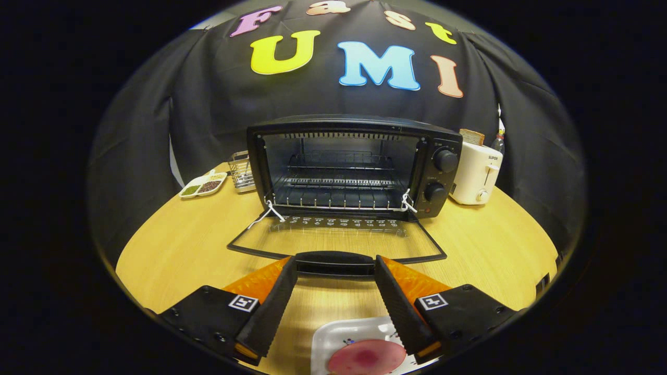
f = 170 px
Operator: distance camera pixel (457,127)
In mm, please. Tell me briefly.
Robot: Pixel (457,127) has a depth from the camera of 638 millimetres.
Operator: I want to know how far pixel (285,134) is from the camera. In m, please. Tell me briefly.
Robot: Pixel (285,134) appears at a camera distance of 0.199 metres.
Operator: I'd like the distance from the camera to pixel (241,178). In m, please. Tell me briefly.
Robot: Pixel (241,178) lies at roughly 0.362 metres from the camera.
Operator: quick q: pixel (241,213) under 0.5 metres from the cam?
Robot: yes
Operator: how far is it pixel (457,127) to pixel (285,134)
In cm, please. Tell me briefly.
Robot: Pixel (285,134) lies at a distance from pixel (457,127) of about 85.7 centimetres.
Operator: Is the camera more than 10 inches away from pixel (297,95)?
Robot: yes
